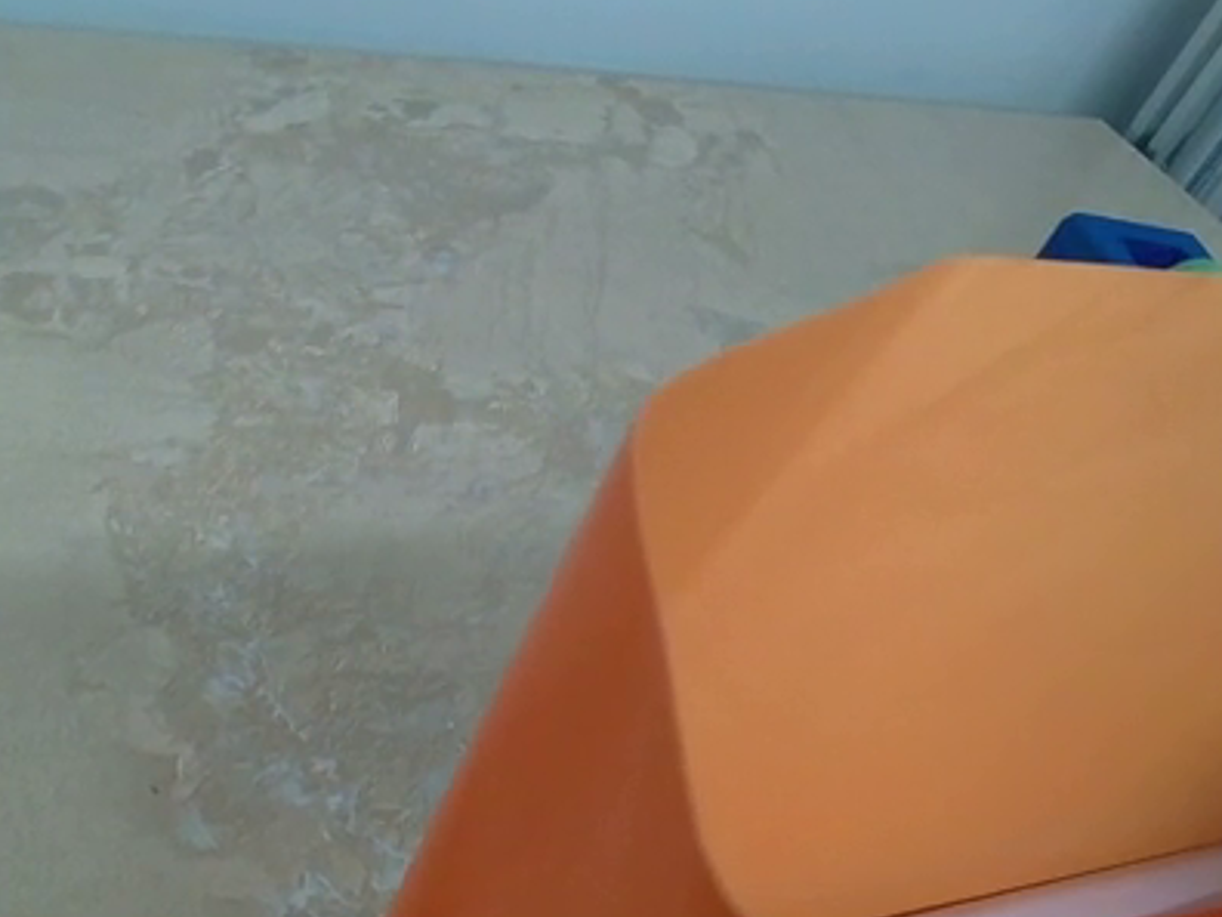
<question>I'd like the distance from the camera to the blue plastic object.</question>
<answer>Approximately 43.1 centimetres.</answer>
